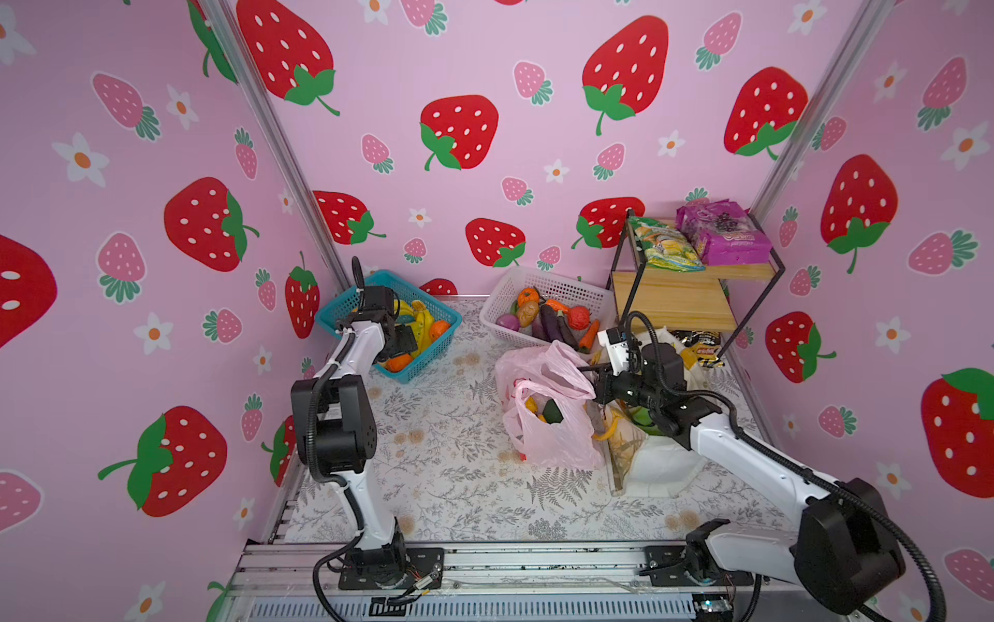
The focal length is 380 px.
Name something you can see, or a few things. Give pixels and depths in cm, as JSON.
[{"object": "white paper grocery bag", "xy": [663, 467], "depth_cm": 76.2}, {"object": "white plastic basket", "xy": [505, 285], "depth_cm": 117.2}, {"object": "black wire wooden shelf", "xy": [642, 295], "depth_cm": 86.4}, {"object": "brown potato", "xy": [528, 311], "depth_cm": 111.6}, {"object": "purple onion", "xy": [510, 321], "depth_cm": 110.7}, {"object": "aluminium base rail", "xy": [275, 582], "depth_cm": 74.7}]
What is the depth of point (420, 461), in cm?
90.4
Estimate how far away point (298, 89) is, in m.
0.812
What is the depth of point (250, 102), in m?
0.800
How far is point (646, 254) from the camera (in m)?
0.797
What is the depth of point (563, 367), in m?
0.731
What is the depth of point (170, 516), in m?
0.606
